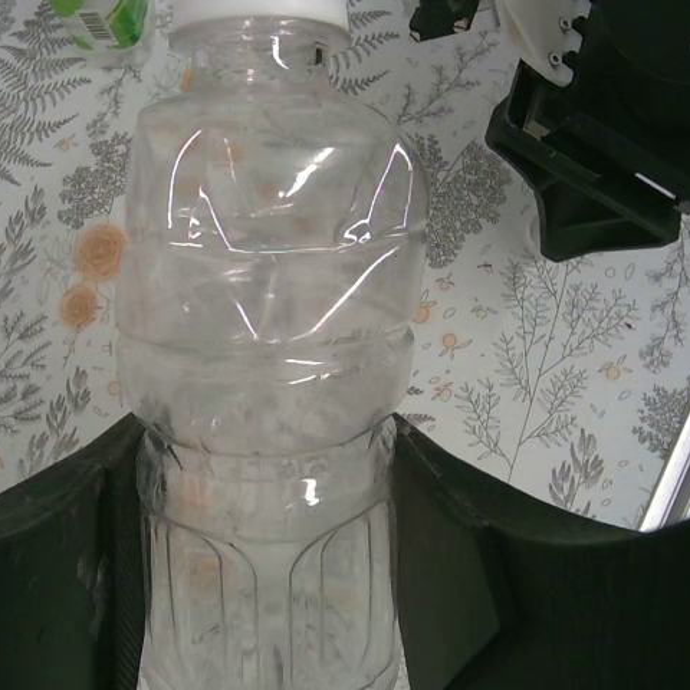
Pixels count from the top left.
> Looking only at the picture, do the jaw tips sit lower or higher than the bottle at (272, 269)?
lower
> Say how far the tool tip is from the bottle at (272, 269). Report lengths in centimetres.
7
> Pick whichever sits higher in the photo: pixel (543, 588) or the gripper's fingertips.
the gripper's fingertips
